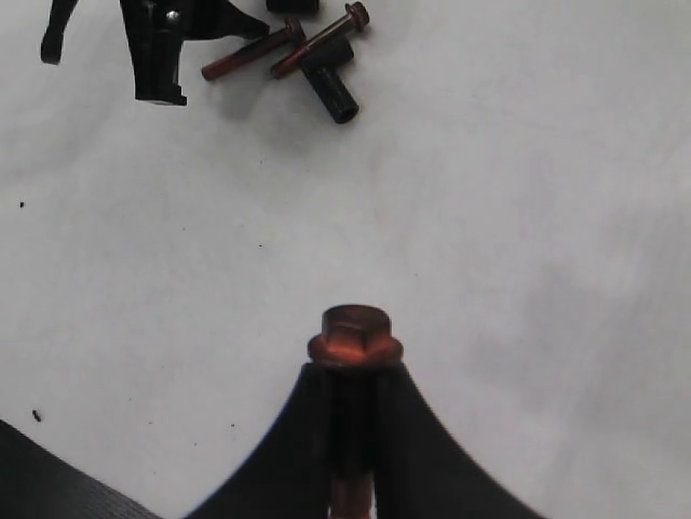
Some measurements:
greater camera distance (the copper bolt at [355, 337], the surface at [408, 451]) ... The copper bolt at [355, 337].
the surface at [406, 330] z distance from camera ... 32 cm.
camera-nearest of the surface at [178, 131] and the surface at [186, 428] ... The surface at [186, 428].
